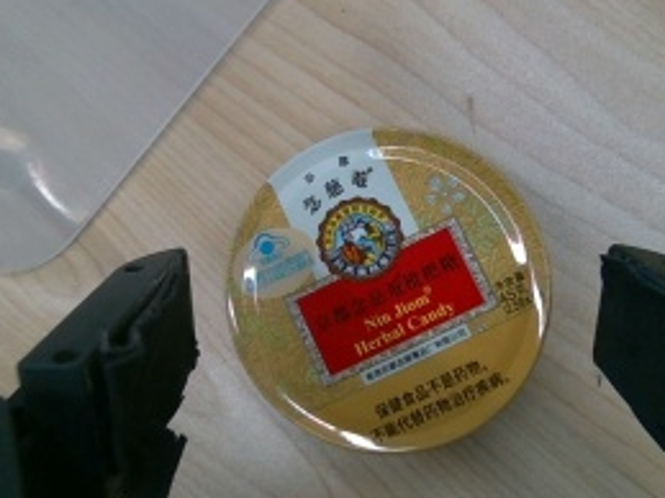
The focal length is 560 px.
Input: At which pixel can you see the candy tin, and how far away, in centimetres? Not visible? Then just say "null".
Output: (388, 286), 11.9 cm
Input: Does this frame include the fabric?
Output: no
